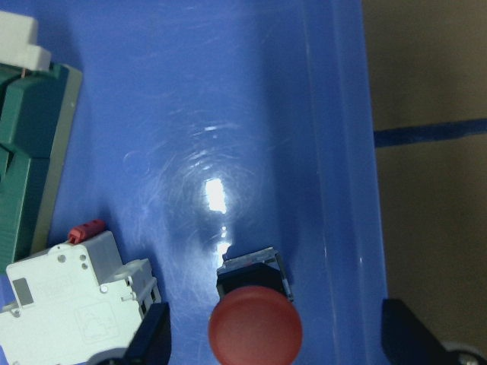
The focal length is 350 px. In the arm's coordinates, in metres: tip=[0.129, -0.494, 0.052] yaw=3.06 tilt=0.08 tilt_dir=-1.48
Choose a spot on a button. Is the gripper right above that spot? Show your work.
Button: at (256, 330)
Spot straight below the gripper: (273, 310)
Error right in the picture ≈ -0.008 m
Error up in the picture ≈ -0.001 m
Picture right, in the arm's axes = (cos(yaw), sin(yaw)) = (cos(3.06), sin(3.06)) = (-0.997, 0.082)
Picture up, in the arm's axes = (-sin(yaw), cos(yaw)) = (-0.082, -0.997)
Move = error right × picture right + error up × picture up = -0.008 × (-0.997, 0.082) + (-0.001) × (-0.082, -0.997) = (0.008, 0.000) m
Target = tip + move = (0.129, -0.494) + (0.008, 0.000) = (0.137, -0.494) m
Distance to move = √(0.008² + 0.000²) = 0.008 m
Lined up (within 0.02 m)? 0.008 < 0.02, so yes
